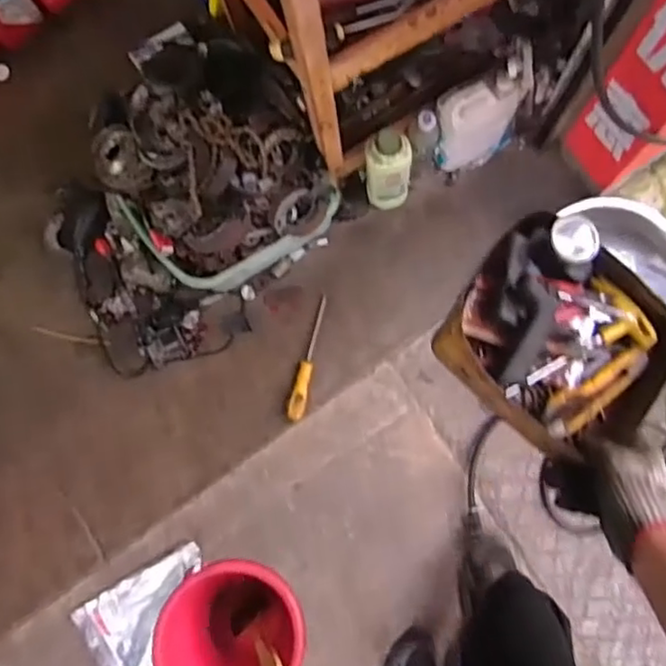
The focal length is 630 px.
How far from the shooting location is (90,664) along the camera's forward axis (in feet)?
4.234

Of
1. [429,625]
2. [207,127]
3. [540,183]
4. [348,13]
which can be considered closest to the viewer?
[348,13]

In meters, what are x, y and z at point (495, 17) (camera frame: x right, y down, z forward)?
(0.342, -0.663, 1.271)

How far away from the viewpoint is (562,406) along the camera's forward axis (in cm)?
58.3

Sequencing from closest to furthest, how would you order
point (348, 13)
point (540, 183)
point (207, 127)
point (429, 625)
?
point (348, 13) → point (207, 127) → point (429, 625) → point (540, 183)

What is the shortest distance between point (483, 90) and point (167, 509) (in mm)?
989

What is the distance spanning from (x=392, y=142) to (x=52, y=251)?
77.3cm

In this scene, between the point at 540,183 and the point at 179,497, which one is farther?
the point at 540,183

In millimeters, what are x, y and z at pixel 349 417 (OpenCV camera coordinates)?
(37, 170, 1309)

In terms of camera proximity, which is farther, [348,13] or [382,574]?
[382,574]

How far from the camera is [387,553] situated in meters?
1.291

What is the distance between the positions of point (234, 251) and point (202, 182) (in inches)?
6.42

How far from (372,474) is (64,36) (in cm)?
122.4

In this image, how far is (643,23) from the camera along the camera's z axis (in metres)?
0.898

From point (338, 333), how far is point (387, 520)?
390 millimetres

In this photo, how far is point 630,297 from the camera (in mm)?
633

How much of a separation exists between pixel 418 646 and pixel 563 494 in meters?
0.833

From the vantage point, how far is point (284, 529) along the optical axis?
129.0 centimetres

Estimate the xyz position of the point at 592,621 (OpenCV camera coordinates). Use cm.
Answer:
(55.9, 61.4, 136.2)

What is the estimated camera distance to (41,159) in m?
1.416

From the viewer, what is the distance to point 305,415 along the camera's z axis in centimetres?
128.1

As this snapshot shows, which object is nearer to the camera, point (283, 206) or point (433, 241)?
point (283, 206)

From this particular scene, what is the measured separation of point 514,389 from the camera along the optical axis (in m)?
0.614
